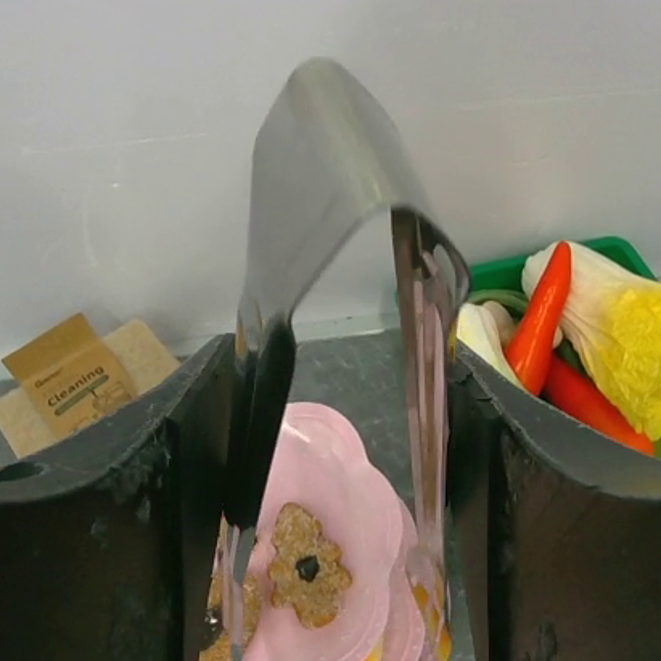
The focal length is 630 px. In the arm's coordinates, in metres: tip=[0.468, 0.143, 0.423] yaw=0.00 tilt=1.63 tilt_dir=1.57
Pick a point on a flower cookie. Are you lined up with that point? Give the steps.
Flower cookie: at (307, 576)
Where the gripper would land, going straight down: (353, 601)
Error right in the image ≈ -0.021 m
Error up in the image ≈ 0.011 m
Image right, in the arm's axes = (cos(yaw), sin(yaw)) = (cos(0.00), sin(0.00)) = (1.000, 0.000)
Image up, in the arm's axes = (-sin(yaw), cos(yaw)) = (0.000, 1.000)
Move = error right · image right + error up · image up = -0.021 · (1.000, 0.000) + 0.011 · (0.000, 1.000) = (-0.021, 0.011) m
Goal = tip + move = (0.468, 0.143) + (-0.021, 0.011) = (0.447, 0.154) m
Length of the move = √((-0.021)² + 0.011²) = 0.024 m
Lined up (within 0.02 m)? 0.024 ≥ 0.02, so no
